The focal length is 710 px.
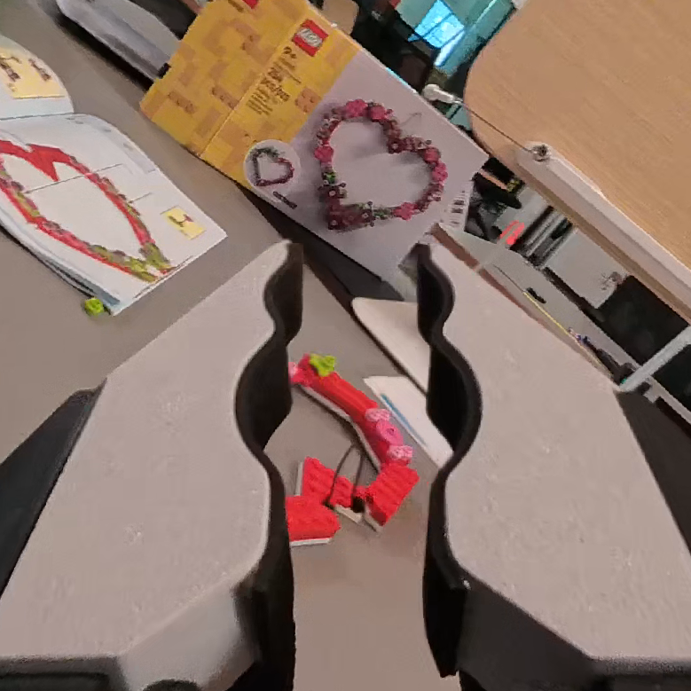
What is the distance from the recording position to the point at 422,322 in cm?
13.1

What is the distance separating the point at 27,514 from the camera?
0.079m

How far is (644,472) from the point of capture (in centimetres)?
8.2

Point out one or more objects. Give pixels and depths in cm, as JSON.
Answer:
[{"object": "open instruction booklet", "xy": [73, 200], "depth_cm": 36.0}, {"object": "yellow set box", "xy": [294, 107], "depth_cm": 54.4}]

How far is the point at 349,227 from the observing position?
1.978 ft

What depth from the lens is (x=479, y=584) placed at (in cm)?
7.1

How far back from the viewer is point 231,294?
4.58 inches

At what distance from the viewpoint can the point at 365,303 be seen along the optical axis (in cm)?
54.1
